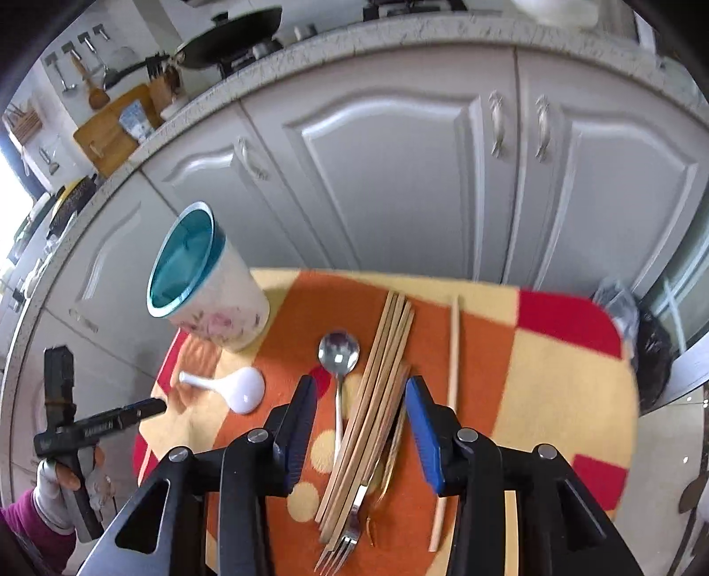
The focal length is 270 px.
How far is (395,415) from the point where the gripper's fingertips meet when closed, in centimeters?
11.1

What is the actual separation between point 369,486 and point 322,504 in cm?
4.5

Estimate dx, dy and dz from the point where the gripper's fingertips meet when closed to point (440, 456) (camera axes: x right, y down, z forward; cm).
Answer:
(2.3, 0.5, -5.9)

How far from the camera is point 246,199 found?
0.574 meters

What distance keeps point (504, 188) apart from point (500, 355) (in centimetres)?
32.1

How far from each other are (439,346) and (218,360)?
0.265 metres

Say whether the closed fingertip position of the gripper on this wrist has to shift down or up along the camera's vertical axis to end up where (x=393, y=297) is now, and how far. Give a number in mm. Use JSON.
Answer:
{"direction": "up", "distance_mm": 54}

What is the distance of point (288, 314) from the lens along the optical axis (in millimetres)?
316

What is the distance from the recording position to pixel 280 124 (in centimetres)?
37.9

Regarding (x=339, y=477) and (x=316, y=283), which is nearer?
(x=339, y=477)

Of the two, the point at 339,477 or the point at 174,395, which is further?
the point at 174,395

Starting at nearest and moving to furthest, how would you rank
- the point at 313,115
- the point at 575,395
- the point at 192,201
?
1. the point at 575,395
2. the point at 313,115
3. the point at 192,201

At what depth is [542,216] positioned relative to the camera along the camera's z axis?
1.286ft

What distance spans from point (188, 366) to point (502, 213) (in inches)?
22.62

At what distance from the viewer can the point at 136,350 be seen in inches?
23.80

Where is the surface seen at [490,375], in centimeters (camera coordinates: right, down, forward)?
(11.6, 5.2, 21.3)

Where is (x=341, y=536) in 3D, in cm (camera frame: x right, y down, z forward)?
(-1.3, 18.4, 17.0)

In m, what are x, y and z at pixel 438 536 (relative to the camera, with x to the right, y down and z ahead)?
(0.063, 0.175, 0.155)

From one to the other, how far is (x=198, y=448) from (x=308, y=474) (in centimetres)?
15.0

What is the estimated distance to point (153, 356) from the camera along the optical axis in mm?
662

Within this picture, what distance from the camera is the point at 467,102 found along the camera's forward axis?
0.272 meters

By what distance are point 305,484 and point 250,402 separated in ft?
0.350

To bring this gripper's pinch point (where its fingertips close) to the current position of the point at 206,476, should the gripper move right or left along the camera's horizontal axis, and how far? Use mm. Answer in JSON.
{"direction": "left", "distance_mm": 47}

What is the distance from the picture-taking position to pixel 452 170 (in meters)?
0.387

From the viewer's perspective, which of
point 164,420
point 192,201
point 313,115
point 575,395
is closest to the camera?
point 575,395

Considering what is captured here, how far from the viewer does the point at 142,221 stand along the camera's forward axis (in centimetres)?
57.1

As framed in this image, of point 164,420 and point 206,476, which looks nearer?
point 206,476
